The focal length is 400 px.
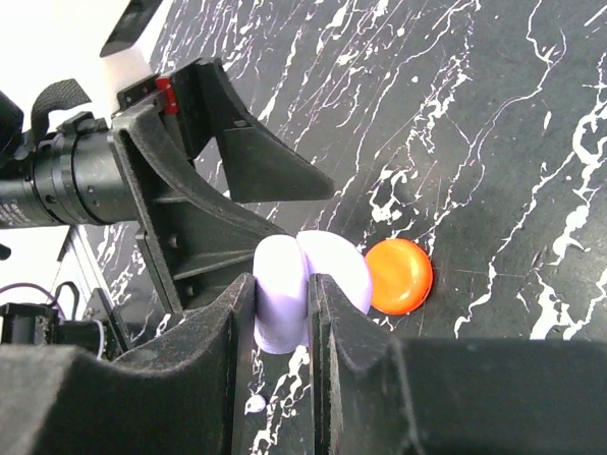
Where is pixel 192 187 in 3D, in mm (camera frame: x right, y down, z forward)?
(-48, -17, 174)

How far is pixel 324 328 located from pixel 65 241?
0.834 metres

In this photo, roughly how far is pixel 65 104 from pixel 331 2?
278 millimetres

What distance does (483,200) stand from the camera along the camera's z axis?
246 mm

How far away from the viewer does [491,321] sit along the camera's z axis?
0.228 meters

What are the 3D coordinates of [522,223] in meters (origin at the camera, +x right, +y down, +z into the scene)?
(0.126, -0.002, 0.227)

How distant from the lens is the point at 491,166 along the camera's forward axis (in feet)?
0.809

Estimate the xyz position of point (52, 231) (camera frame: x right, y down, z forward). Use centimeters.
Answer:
(-47.8, 0.8, 75.8)

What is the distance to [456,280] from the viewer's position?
0.810 feet

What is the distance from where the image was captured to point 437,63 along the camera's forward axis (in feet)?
0.948

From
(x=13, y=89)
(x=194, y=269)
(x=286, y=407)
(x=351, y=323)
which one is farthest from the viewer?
(x=13, y=89)

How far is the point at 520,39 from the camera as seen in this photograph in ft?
0.820

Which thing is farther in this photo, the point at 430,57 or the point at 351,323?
the point at 430,57

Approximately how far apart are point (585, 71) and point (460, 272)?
5.17 inches

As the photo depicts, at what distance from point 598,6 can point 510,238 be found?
0.138m

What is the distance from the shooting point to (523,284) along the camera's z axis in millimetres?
220

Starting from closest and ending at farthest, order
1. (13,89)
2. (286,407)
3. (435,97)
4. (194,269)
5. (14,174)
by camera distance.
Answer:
(194,269)
(14,174)
(435,97)
(286,407)
(13,89)

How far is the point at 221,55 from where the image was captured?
0.511m

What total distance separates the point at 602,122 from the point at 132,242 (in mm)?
554

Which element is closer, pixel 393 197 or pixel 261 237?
pixel 261 237

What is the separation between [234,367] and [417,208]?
8.28 inches

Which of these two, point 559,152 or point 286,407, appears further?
point 286,407

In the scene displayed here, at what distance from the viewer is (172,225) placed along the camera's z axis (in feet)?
0.624
